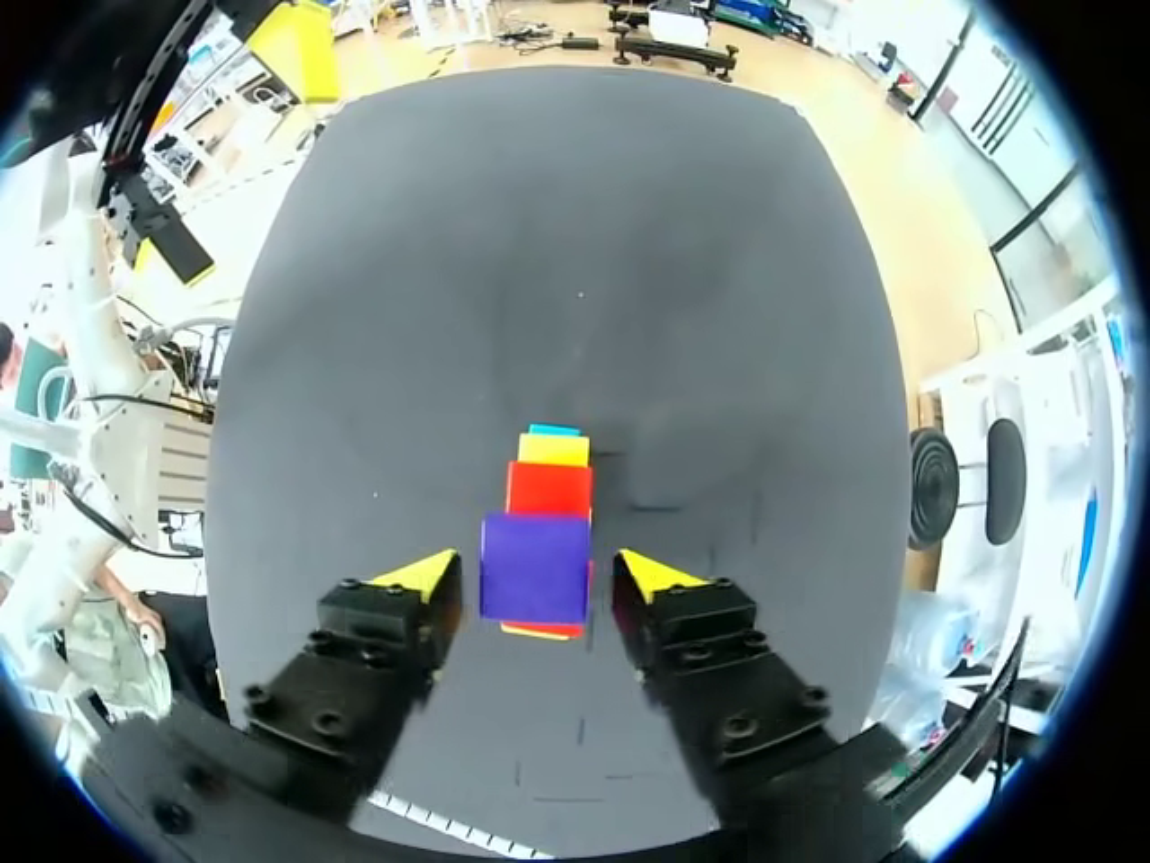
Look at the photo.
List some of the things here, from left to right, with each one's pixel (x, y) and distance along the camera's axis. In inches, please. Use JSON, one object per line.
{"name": "purple block", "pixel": [532, 567], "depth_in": 3.6}
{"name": "yellow block", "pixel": [532, 448], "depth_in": 6.4}
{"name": "red block", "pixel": [550, 489], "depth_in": 5.2}

